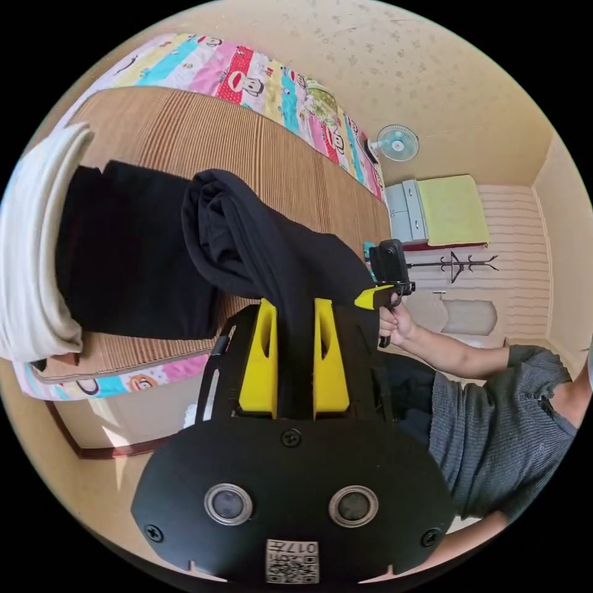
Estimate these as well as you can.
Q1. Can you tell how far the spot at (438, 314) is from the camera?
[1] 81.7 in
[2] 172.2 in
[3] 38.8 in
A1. 1

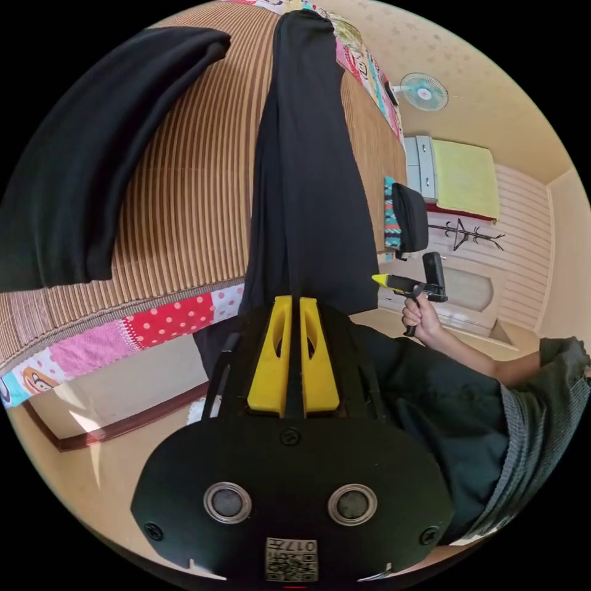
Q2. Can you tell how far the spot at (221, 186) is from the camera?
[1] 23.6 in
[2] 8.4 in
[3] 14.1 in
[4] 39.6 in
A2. 2

